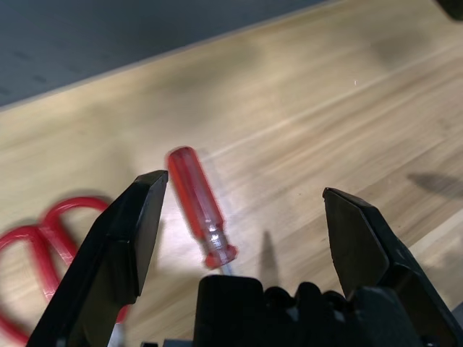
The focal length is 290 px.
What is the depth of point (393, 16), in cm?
27.2
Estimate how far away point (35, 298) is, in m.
0.175
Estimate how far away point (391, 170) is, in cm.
22.0
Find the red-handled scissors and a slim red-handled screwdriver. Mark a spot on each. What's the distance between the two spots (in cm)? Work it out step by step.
Red-handled scissors: at (43, 232), depth ≈ 18.3 cm
Slim red-handled screwdriver: at (200, 202), depth ≈ 19.0 cm
Gap in the image plane ≈ 10.3 cm
Depth gap = 19.0 − 18.3 = 0.7 cm
Total distance = √(gap in the image plane² + depth gap²) = √(10.3² + 0.7²) = 10.3 cm
